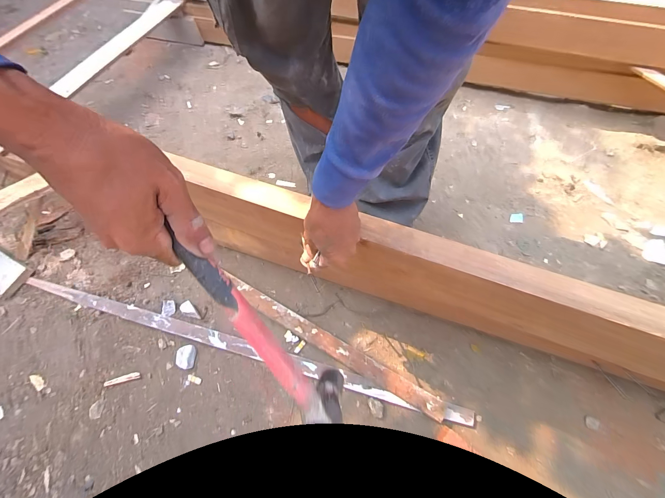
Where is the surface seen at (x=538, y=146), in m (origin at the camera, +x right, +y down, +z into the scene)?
(0.610, -0.302, 0.890)

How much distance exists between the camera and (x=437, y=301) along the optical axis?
0.545m

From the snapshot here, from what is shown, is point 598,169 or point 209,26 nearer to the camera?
point 598,169

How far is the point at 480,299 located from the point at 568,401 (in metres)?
0.312

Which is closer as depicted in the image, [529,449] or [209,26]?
[529,449]

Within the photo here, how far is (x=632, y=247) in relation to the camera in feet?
2.299

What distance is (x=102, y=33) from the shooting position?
135.8 centimetres

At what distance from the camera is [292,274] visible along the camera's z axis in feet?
2.472

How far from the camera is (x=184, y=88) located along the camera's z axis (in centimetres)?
111.0

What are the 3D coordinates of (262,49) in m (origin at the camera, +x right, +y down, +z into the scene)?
(-0.113, -0.322, 0.486)

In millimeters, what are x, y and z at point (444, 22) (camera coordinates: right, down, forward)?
(75, -151, 201)

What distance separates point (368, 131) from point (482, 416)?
56.8 cm

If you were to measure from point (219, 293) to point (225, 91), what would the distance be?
3.507 feet

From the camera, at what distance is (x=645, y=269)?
65.2 cm

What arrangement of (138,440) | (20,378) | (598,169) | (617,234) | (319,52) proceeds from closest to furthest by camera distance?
1. (319,52)
2. (138,440)
3. (20,378)
4. (617,234)
5. (598,169)

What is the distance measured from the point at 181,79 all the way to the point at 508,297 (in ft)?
4.212

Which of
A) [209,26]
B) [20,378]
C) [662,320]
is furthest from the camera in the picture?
[209,26]

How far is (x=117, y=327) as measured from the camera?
2.237 ft

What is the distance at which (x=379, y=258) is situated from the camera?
0.499m

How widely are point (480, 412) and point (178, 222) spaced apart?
61.8 centimetres

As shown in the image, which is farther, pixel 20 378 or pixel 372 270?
pixel 20 378

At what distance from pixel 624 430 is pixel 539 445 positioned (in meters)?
0.152

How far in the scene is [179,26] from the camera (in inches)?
46.43
